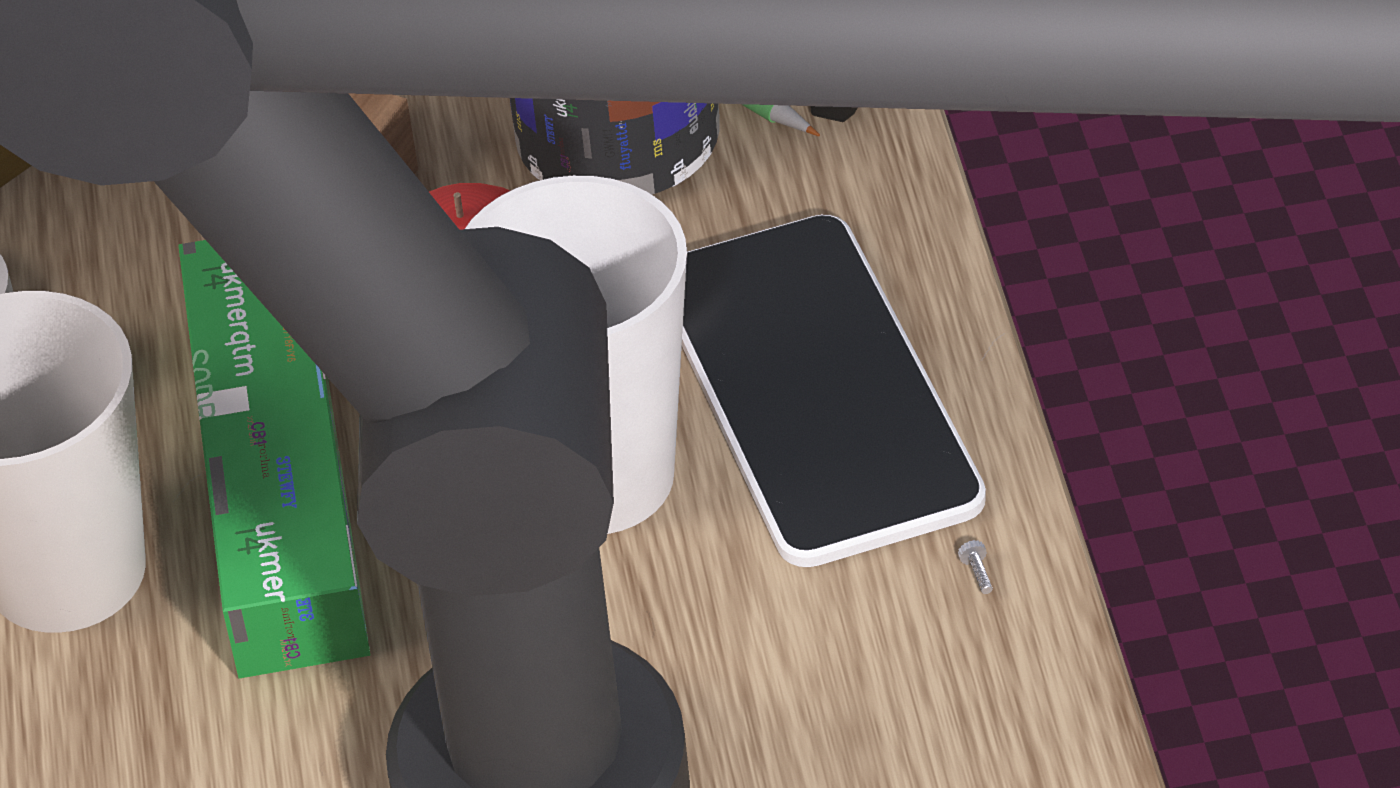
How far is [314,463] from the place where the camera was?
1372 mm

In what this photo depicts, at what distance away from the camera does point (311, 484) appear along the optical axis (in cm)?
136.5

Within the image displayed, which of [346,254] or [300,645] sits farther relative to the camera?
[300,645]

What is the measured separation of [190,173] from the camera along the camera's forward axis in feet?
3.482

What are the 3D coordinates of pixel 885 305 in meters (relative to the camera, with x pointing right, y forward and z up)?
(0.067, 1.446, 0.032)

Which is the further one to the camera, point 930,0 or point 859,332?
point 859,332

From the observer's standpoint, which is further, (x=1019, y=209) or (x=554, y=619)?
(x=1019, y=209)

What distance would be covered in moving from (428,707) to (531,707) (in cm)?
7.6

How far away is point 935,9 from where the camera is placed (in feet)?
3.345

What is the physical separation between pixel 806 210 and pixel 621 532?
6.70 inches

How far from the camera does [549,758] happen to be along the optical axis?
1252 mm

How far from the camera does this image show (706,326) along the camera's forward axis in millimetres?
1445

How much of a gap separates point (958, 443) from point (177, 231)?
1.046ft

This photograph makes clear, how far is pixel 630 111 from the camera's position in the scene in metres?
1.463

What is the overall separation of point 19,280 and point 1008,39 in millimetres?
582

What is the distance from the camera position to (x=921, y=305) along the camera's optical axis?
4.779 ft

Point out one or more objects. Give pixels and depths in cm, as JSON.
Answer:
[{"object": "box", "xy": [270, 480], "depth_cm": 136.8}, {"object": "bolt", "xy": [974, 559], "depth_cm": 136.4}]

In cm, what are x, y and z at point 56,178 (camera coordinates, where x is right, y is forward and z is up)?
(-24.8, 153.2, 8.3)
